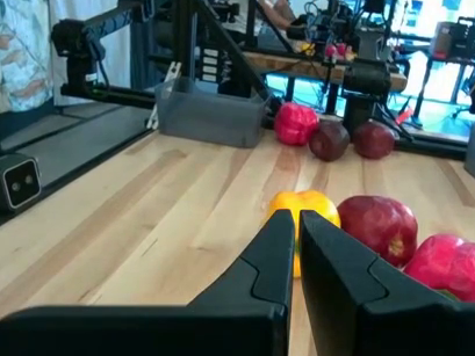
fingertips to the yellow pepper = 24.1 centimeters.
